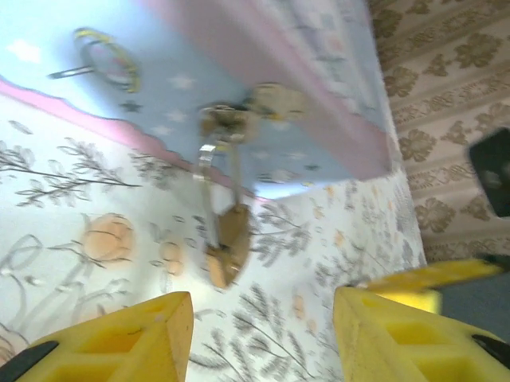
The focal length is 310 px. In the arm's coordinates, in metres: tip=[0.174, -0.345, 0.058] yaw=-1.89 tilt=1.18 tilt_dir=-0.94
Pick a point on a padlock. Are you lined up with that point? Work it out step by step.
Padlock: at (227, 239)
Going straight down, the gripper lands at: (165, 309)
Gap right in the image ~ 0.010 m
Gap up in the image ~ 0.027 m
Image right, in the arm's axes = (cos(yaw), sin(yaw)) = (cos(-1.89), sin(-1.89)) = (-0.314, -0.949)
Image up, in the arm's axes = (-sin(yaw), cos(yaw)) = (0.949, -0.314)
Move = gap right * image right + gap up * image up = 0.010 * (-0.314, -0.949) + 0.027 * (0.949, -0.314) = (0.022, -0.018) m
Target = tip + move = (0.174, -0.345) + (0.022, -0.018) = (0.196, -0.363) m
Distance to move = sqrt(0.022**2 + (-0.018)**2) = 0.028 m
Lined up (within 0.02 m)? 0.028 >= 0.02, so no
